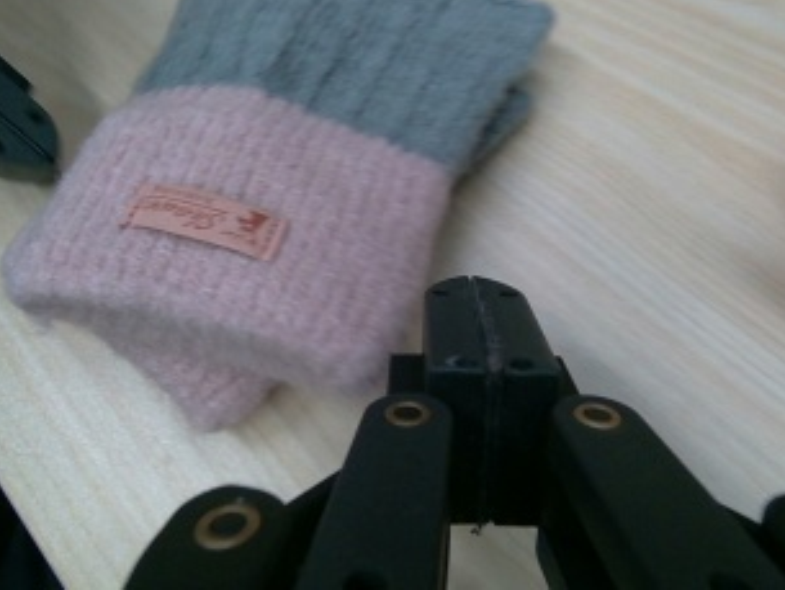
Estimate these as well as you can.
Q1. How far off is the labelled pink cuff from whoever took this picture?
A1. 11.8 cm.

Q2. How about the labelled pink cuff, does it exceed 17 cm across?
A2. No.

